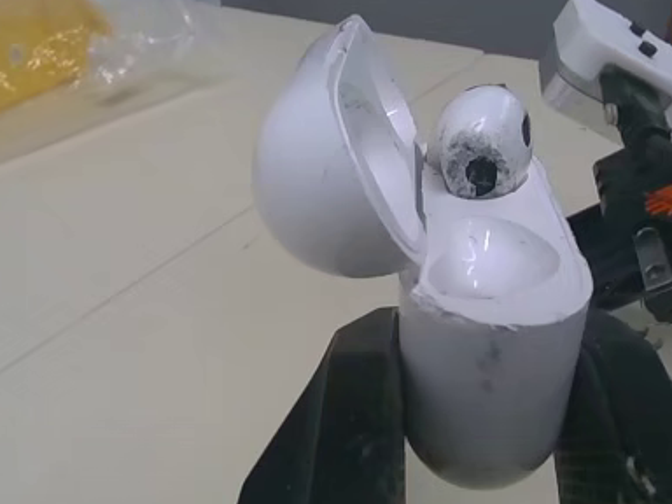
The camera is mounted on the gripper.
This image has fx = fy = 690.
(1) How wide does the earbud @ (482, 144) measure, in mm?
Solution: 11
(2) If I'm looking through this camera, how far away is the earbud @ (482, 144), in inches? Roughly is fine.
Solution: 3
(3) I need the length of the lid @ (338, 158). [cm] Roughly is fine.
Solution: 3
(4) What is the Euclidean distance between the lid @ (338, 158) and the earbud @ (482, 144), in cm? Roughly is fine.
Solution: 2
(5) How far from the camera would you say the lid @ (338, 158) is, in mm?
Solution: 65
